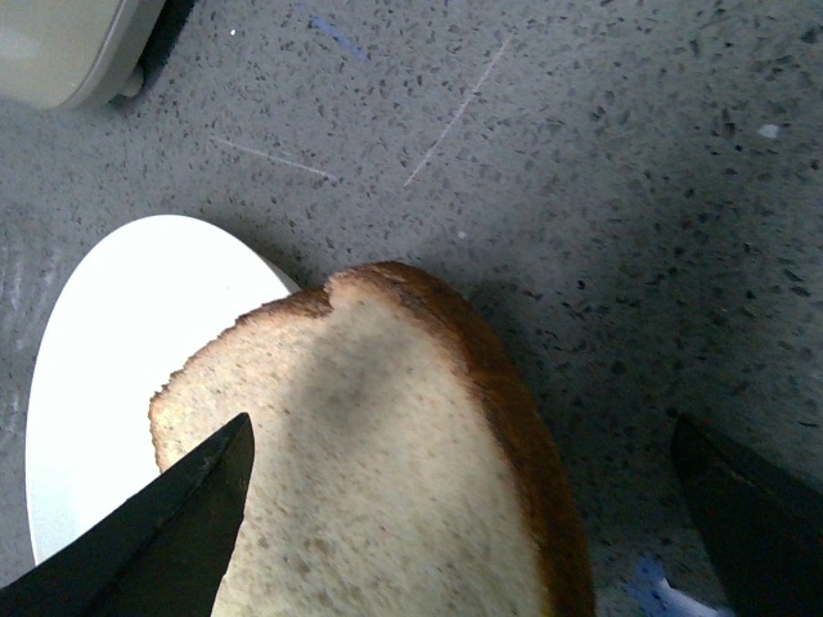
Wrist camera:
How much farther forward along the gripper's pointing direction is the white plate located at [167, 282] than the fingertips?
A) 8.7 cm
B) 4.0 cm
A
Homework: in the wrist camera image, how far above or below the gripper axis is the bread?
0.6 cm down
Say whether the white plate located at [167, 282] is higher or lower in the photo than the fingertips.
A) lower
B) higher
B
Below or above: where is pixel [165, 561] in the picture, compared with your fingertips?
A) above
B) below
B
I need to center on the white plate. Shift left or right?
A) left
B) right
A
